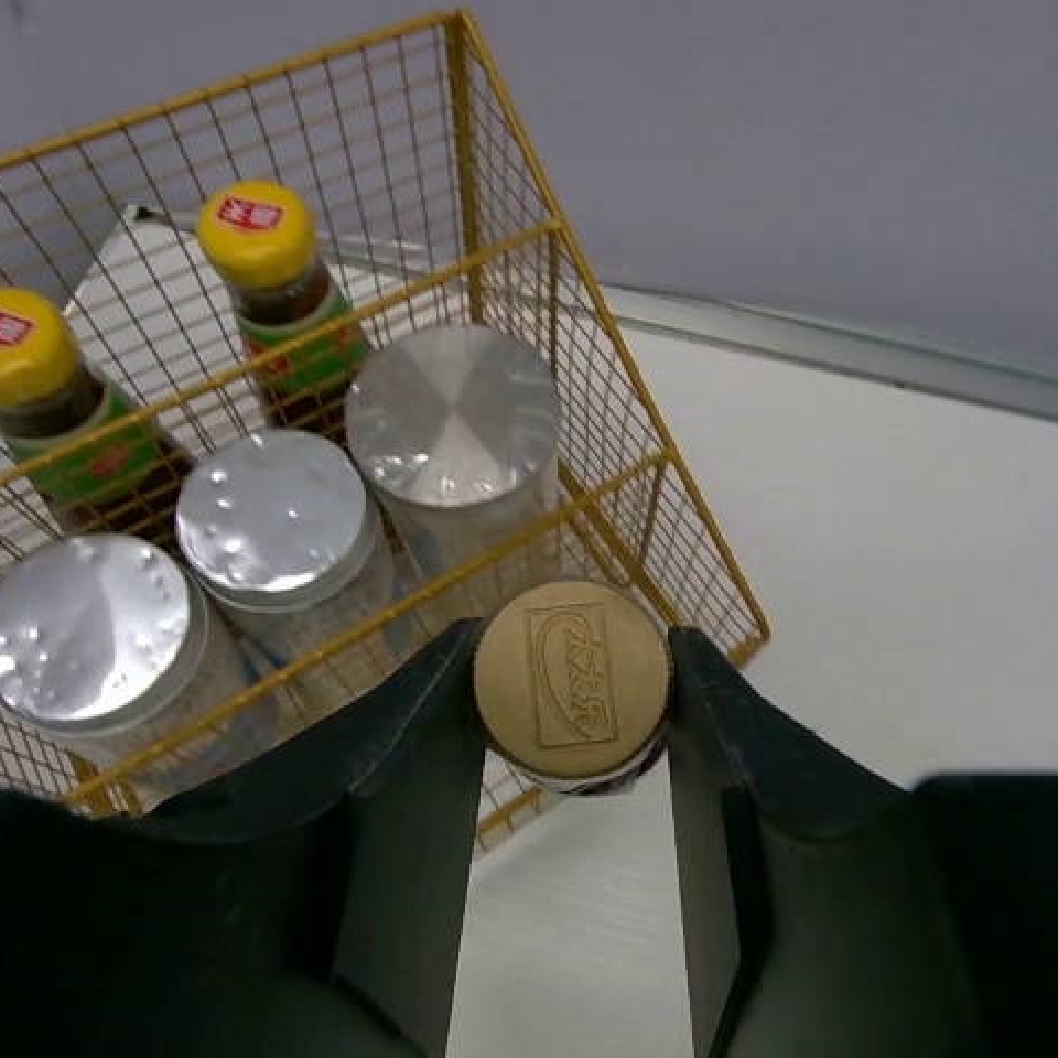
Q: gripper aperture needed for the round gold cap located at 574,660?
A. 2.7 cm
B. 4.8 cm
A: A
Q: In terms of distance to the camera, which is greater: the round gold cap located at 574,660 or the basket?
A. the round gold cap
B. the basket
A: B
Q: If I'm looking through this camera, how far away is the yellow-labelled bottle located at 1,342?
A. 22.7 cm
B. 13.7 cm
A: A
